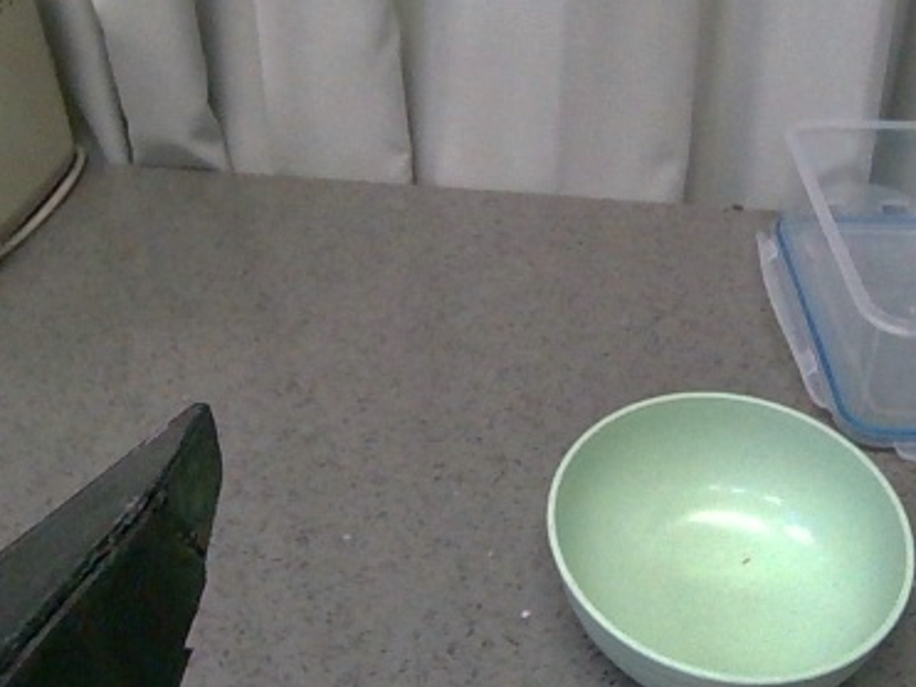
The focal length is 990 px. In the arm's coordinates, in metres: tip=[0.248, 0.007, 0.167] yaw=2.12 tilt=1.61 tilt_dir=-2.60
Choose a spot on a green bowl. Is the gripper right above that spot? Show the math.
Green bowl: at (729, 542)
Spot straight below the gripper: below the image
Offset right in the image ≈ 0.073 m
Offset up in the image ≈ 0.225 m
Image right, in the arm's axes = (cos(yaw), sin(yaw)) = (cos(2.12), sin(2.12)) = (-0.522, 0.853)
Image up, in the arm's axes = (-sin(yaw), cos(yaw)) = (-0.853, -0.522)
Move = offset right × image right + offset up × image up = 0.073 × (-0.522, 0.853) + 0.225 × (-0.853, -0.522) = (-0.230, -0.055) m
New position = tip + move = (0.248, 0.007) + (-0.230, -0.055) = (0.018, -0.048) m
Distance to move = √((-0.230)² + (-0.055)²) = 0.236 m
Lined up (within 0.02 m)? 0.236 ≥ 0.02, so no
